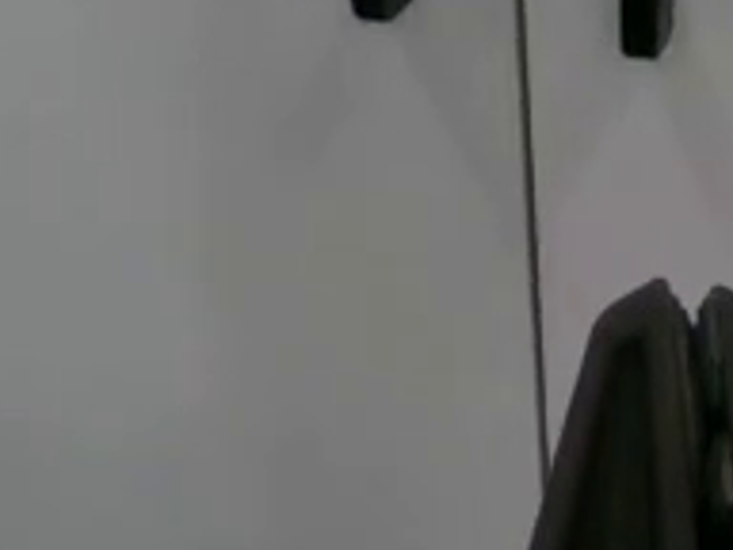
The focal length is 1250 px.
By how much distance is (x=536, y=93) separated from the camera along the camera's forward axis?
1.243ft

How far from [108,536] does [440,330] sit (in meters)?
0.234

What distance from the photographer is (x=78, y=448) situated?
22.62 inches

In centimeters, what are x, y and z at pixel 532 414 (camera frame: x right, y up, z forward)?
(6.3, -5.3, 46.1)

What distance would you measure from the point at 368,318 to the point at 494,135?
0.098 metres

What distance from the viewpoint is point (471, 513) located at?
0.506 metres

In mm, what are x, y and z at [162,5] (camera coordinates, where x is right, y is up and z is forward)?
(-60, 82, 417)

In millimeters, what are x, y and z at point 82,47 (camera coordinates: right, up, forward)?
(-89, 72, 441)

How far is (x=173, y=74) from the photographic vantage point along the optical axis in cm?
43.2

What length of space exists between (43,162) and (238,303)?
8.3 cm

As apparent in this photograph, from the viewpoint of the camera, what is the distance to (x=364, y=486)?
1.705ft

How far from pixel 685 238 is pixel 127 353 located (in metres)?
0.241

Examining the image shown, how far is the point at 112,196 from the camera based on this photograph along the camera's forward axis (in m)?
0.476

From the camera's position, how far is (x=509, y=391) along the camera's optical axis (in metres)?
0.457

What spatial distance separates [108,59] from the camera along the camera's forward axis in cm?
43.9

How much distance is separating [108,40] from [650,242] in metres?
0.187

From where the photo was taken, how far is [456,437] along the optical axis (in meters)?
0.483

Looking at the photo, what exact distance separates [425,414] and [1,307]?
0.179 meters
